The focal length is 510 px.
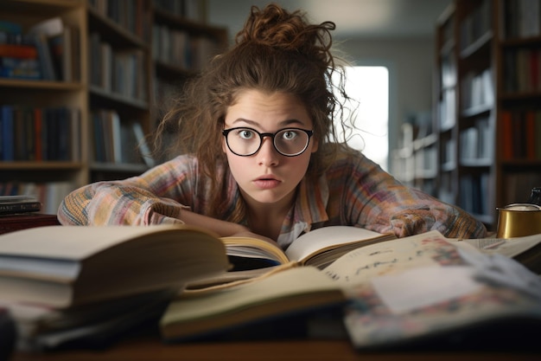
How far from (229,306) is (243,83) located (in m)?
0.72

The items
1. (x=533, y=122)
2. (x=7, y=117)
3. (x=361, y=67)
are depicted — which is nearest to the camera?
(x=7, y=117)

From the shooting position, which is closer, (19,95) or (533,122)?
(19,95)

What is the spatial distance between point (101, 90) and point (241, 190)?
1649mm

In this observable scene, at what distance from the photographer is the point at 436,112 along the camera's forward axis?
4.77 meters

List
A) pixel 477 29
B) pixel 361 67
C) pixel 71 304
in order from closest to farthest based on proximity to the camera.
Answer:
pixel 71 304 < pixel 477 29 < pixel 361 67

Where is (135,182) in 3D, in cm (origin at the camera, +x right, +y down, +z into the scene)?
(-29, 0, 109)

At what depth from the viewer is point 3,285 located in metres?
0.47

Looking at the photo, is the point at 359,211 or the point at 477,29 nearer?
the point at 359,211

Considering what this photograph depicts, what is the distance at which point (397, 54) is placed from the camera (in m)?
7.60

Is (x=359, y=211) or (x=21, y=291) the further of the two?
(x=359, y=211)

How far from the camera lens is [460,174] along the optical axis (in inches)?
152

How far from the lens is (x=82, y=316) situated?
42 cm

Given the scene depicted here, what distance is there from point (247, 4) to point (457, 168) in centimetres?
346

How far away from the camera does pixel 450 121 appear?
415 cm

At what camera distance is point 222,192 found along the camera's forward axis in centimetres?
120

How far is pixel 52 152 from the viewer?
2.31 metres

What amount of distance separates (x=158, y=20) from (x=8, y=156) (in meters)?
1.96

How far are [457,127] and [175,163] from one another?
3.10 m

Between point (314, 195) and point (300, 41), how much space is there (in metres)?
0.36

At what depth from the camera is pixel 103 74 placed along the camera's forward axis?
264 cm

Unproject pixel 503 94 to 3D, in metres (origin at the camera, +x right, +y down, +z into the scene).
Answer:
(1.37, -0.50, 3.00)

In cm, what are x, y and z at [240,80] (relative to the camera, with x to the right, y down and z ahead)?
(-6, -21, 108)
